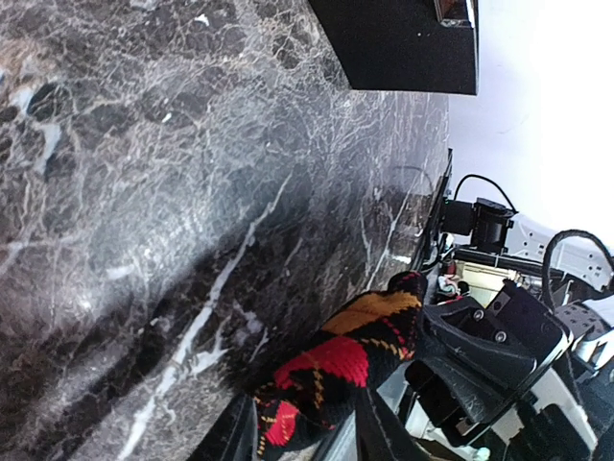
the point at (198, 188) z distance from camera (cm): 10.3
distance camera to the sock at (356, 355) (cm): 12.9
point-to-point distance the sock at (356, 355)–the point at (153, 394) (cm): 8.1
